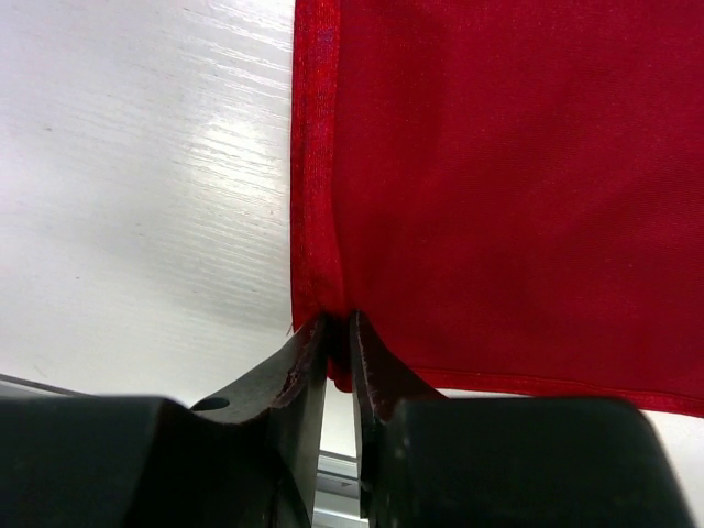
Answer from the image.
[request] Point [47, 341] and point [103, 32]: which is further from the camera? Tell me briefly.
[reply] Point [47, 341] is deeper.
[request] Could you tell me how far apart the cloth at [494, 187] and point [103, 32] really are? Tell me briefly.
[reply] About 11.9 centimetres.
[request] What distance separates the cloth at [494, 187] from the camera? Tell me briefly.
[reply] I'd estimate 13.2 centimetres.
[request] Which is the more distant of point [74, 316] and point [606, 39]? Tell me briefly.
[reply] My answer is point [74, 316].
